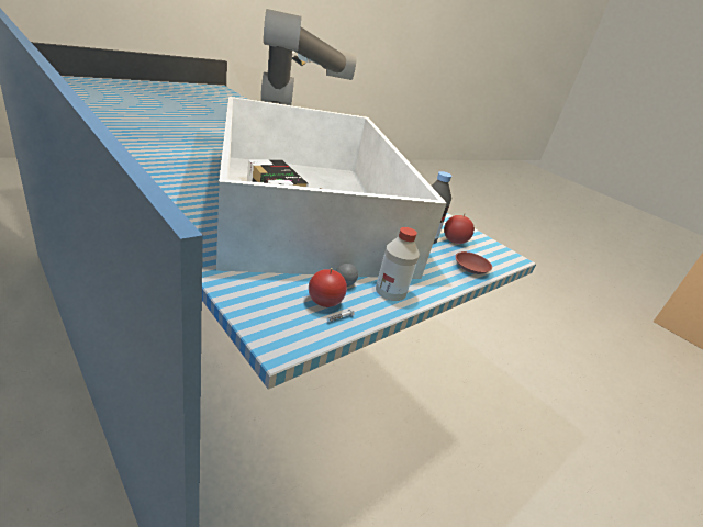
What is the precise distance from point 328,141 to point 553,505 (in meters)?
1.351

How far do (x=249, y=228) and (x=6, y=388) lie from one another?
47.13 inches

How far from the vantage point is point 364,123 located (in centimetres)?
126.7

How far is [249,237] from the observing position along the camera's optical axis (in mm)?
736

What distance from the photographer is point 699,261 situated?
226.7 centimetres

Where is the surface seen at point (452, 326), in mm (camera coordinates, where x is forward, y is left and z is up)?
(2075, -491, -308)

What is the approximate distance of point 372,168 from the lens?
46.01 inches

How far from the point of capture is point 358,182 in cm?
126.4

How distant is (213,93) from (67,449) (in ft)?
4.750

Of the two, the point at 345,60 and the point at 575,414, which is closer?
the point at 345,60

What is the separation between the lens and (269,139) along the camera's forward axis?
123.5 centimetres

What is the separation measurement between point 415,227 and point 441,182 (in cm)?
20.8

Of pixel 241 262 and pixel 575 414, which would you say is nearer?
pixel 241 262

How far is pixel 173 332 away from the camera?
455 millimetres

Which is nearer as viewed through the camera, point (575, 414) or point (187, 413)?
point (187, 413)

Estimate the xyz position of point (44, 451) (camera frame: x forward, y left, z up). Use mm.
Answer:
(1202, 868, -533)

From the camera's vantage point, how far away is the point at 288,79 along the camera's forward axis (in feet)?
4.234
